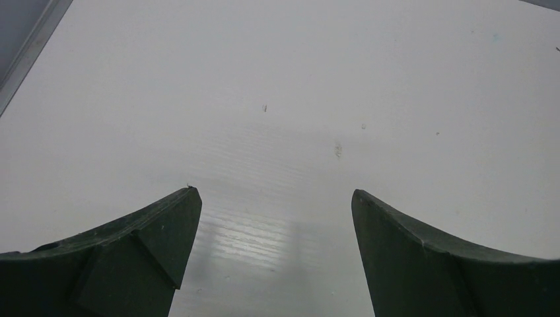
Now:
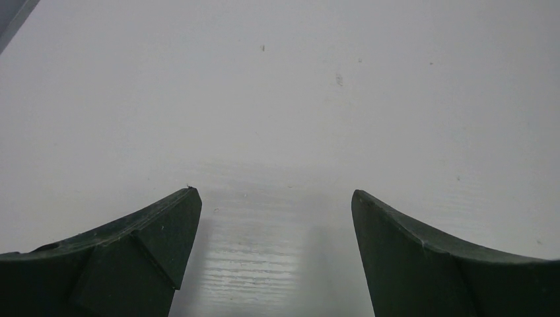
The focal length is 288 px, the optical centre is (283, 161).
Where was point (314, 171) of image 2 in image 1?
[297, 254]
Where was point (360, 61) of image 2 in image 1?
[363, 127]
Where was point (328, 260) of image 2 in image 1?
out of view
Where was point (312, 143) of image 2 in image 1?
[299, 223]
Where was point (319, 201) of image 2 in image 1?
[298, 287]
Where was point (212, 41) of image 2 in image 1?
[215, 96]
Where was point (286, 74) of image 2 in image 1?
[285, 141]
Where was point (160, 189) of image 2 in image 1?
hidden
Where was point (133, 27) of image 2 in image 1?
[137, 75]
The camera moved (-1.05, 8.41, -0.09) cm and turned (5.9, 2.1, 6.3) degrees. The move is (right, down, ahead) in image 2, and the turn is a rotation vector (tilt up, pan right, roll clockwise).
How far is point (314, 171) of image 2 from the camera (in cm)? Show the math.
Match in image 1: (297, 254)
Lens distortion: small
With the camera's turn undone = (297, 254) rotated by (-5.9, -2.1, -6.3) degrees = (299, 286)
Parallax in y = 286 - 171 = 115 px
Pixels from centre = 286 - 161 = 125 px
Depth = (focal length * move down - pixels from centre * move ahead) / parallax = (288 * 8.41 - 125 * (-0.09)) / 115 = (2422.08 - (-11.25)) / 115 = 2433.33 / 115 = 21.2 cm
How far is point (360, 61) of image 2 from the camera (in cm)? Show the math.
Match in image 1: (363, 127)
Lens distortion: small
With the camera's turn undone = (363, 127) rotated by (-5.9, -2.1, -6.3) degrees = (349, 149)
Parallax in y = 149 - 61 = 88 px
Pixels from centre = 149 - 161 = -12 px
Depth = (focal length * move down - pixels from centre * move ahead) / parallax = (288 * 8.41 - (-12) * (-0.09)) / 88 = (2422.08 - 1.08) / 88 = 2421 / 88 = 27.5 cm
